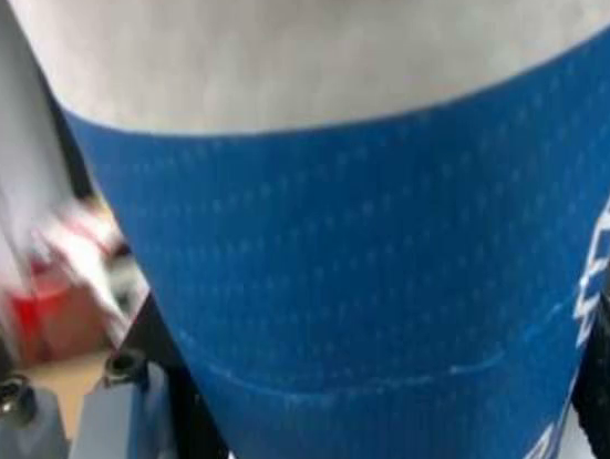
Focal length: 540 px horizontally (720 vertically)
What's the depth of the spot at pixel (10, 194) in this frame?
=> 1090 mm
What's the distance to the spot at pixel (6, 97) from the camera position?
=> 1109 mm
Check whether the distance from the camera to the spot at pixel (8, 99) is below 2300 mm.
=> Yes
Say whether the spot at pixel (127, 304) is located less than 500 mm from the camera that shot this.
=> No
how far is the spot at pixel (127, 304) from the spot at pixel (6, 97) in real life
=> 388 mm
